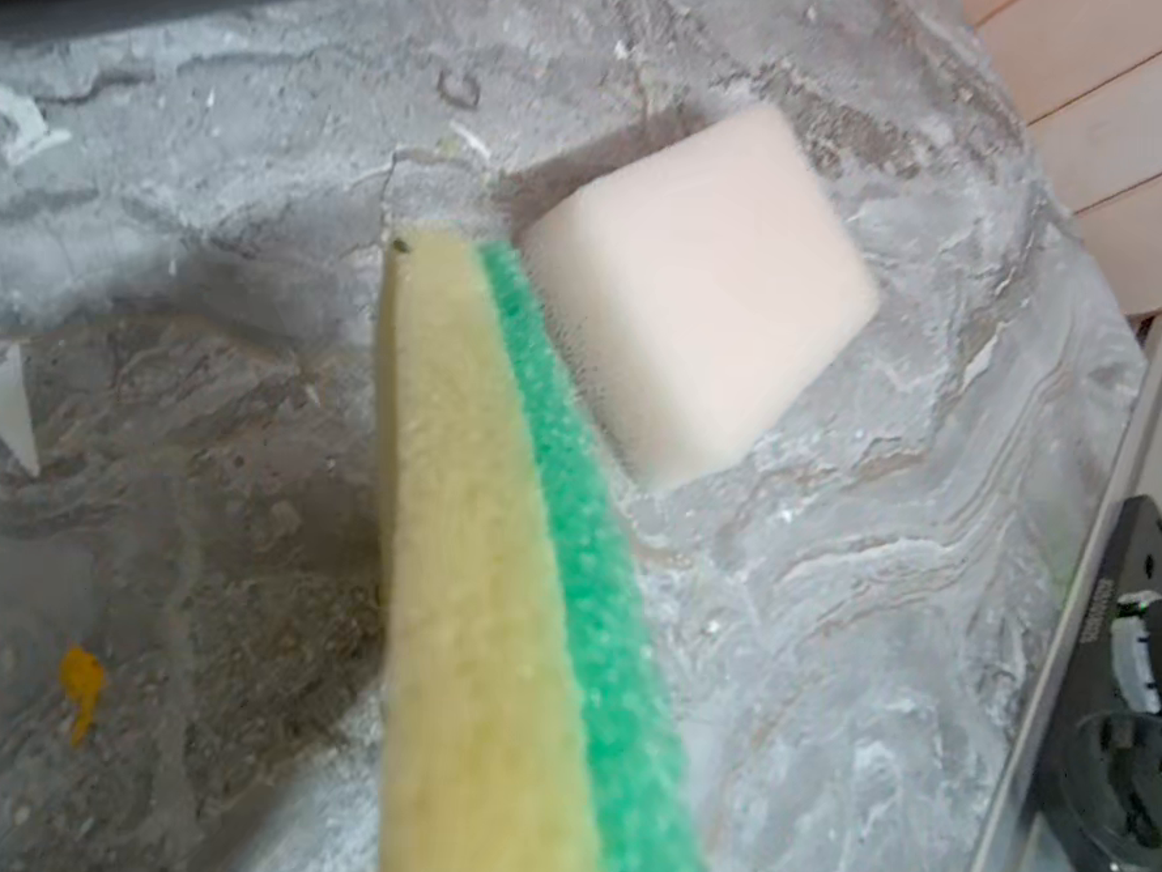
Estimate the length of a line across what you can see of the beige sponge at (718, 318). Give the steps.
True size ≈ 7.0 cm
Opposite edges: (634, 163), (775, 421)
Apparent size = √((775 - 634)² + (421 - 163)²) = 294 px
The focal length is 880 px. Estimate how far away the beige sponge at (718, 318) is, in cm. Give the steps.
Depth = focal length × true size / apparent size = 880 × 7.0 / 294 = 21.0 cm
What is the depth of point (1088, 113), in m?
0.558
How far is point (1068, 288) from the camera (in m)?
0.462
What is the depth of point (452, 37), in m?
0.230
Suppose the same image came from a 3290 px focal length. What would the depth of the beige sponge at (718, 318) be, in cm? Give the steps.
Depth = focal length × true size / apparent size = 3290 × 7.0 / 294 = 78.3 cm
